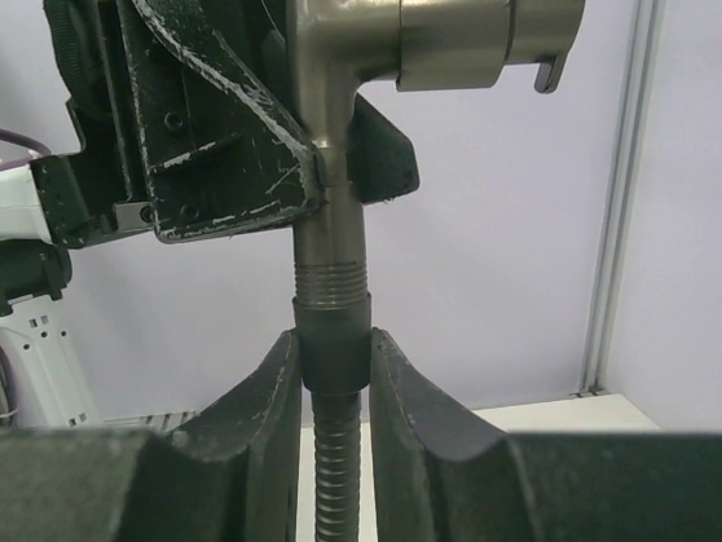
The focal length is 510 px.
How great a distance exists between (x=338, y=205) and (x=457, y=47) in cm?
4.6

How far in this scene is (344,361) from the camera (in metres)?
0.134

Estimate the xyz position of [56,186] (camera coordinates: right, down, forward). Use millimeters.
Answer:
(-166, -46, 268)

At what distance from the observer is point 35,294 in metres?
0.466

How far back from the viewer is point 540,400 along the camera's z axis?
963 mm

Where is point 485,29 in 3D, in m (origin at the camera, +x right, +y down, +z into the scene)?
(0.028, -0.055, 0.117)

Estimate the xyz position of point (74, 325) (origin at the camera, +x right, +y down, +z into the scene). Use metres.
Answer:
(-0.457, 0.086, 0.781)

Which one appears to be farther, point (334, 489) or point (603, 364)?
point (603, 364)

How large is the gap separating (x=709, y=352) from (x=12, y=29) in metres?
1.012

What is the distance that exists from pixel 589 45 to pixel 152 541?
87.5 centimetres

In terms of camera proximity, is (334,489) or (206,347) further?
(206,347)

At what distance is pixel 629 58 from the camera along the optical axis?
0.769 metres

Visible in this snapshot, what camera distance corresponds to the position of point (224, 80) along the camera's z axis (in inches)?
5.16

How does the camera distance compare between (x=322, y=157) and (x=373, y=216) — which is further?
(x=373, y=216)

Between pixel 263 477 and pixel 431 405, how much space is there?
3.4 centimetres

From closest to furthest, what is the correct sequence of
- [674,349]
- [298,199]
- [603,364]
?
[298,199] → [674,349] → [603,364]

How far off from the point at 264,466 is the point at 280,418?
0.056ft

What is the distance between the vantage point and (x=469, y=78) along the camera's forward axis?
125 mm

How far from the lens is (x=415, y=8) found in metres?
0.115

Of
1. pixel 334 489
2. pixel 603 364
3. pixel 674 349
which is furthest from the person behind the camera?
pixel 603 364

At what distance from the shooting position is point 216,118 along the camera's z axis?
0.148m

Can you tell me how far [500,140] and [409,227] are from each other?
190mm

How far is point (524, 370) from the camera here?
36.83 inches
